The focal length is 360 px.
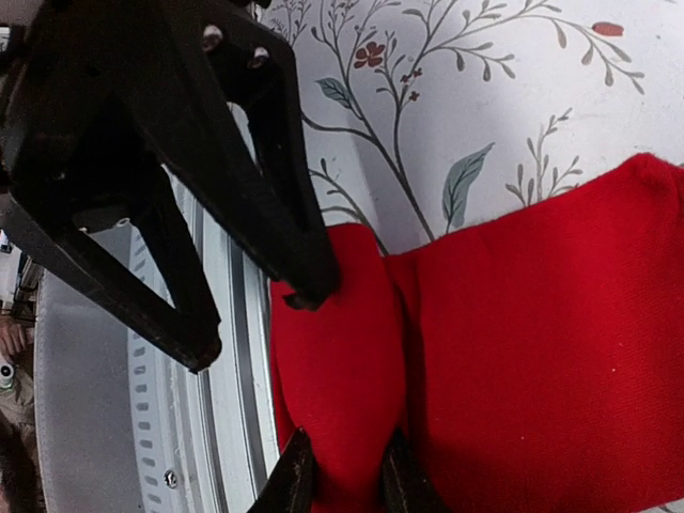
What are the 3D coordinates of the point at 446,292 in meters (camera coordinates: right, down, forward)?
(0.028, 0.010, 0.096)

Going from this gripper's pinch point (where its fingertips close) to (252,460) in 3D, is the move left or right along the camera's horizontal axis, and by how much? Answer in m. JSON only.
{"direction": "left", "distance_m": 0.038}

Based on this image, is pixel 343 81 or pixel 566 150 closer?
pixel 566 150

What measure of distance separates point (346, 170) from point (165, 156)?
79mm

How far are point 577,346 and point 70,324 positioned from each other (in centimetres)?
40.3

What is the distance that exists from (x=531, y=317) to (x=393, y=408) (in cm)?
4.0

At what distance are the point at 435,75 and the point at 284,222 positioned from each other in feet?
0.286

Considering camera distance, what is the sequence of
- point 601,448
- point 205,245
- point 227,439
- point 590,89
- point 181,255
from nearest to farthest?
point 601,448 → point 590,89 → point 181,255 → point 227,439 → point 205,245

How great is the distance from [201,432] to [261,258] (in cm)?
11.9

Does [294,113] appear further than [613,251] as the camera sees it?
Yes

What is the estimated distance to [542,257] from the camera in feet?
0.272

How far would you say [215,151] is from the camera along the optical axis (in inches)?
2.45

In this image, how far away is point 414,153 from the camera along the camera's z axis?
11.7 cm

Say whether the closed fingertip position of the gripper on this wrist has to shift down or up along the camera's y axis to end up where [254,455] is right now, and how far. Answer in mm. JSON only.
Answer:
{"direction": "down", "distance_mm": 28}

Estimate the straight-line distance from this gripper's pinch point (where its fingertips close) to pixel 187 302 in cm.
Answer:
6.4

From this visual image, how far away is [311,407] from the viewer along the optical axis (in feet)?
0.262

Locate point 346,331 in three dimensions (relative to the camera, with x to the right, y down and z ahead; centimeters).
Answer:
(0.1, 1.8, 8.5)

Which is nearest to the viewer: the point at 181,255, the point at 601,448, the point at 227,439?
the point at 601,448

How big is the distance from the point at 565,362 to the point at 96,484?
0.331 metres

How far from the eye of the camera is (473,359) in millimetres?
86

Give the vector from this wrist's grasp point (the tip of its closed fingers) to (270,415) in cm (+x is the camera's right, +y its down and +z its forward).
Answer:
(-2.9, 0.8, 3.3)

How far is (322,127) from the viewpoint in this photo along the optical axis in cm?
14.5

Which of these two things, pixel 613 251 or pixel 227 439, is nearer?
pixel 613 251

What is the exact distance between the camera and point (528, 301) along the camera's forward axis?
3.23 inches

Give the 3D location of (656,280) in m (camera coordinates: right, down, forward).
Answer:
(0.073, 0.006, 0.063)

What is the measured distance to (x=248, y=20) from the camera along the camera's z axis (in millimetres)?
80

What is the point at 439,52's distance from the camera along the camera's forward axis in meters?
0.120
